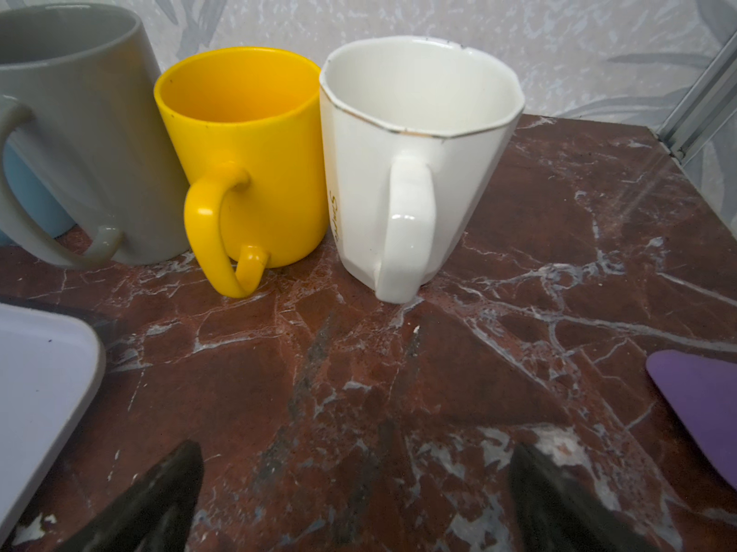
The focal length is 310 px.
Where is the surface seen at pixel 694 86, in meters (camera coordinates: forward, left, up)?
(0.360, -0.351, 0.192)

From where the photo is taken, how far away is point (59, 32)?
0.518 ft

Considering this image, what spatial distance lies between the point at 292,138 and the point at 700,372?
0.24 m

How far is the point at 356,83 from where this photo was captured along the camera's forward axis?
0.15 meters

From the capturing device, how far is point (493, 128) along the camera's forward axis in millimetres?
111

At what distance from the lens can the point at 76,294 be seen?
185mm

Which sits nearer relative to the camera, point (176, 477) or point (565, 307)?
point (176, 477)

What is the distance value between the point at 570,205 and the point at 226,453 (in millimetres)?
298

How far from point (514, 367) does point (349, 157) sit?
0.463 ft

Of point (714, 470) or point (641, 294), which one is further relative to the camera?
point (641, 294)

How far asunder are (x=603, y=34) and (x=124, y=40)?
16.96 inches

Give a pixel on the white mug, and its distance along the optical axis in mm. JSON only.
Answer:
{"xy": [413, 158], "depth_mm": 111}

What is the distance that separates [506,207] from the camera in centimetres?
26.3

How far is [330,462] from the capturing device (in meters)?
0.14

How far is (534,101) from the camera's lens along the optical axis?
0.39 metres

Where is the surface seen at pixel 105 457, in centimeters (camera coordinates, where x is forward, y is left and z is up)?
(13.6, 12.2, -7.9)

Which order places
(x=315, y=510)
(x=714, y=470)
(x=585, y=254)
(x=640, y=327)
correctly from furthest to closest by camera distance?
(x=585, y=254) > (x=640, y=327) > (x=714, y=470) > (x=315, y=510)

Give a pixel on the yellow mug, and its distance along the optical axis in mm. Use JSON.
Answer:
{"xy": [245, 158], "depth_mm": 135}

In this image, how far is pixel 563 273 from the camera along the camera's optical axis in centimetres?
22.5
